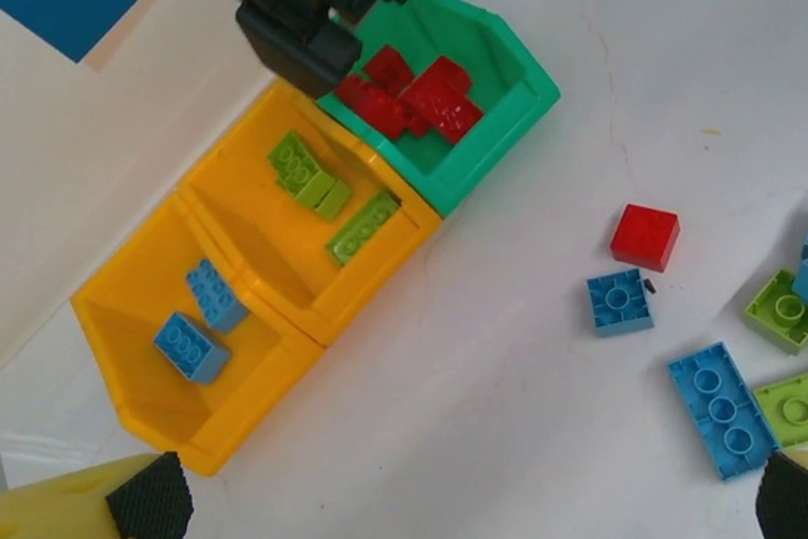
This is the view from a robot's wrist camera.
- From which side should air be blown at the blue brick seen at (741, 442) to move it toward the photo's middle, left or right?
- Right.
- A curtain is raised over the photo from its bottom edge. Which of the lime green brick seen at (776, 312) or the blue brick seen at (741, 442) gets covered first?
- The blue brick.
